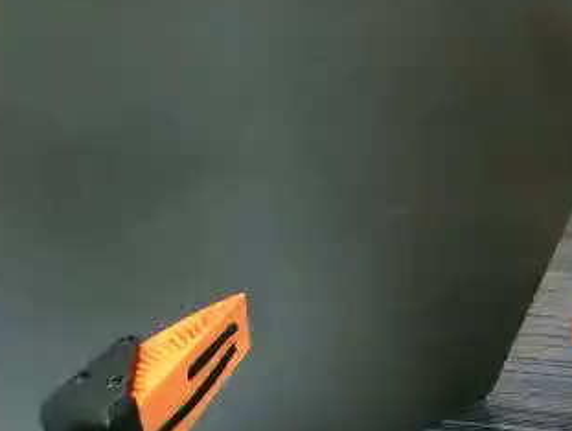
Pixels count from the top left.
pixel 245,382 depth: 55.7 centimetres
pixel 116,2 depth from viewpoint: 25.8 centimetres
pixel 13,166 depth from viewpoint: 30.6 centimetres
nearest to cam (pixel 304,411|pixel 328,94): Pixel 328,94
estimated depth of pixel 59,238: 35.0 centimetres
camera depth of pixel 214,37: 28.1 centimetres
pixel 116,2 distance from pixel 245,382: 43.2 centimetres
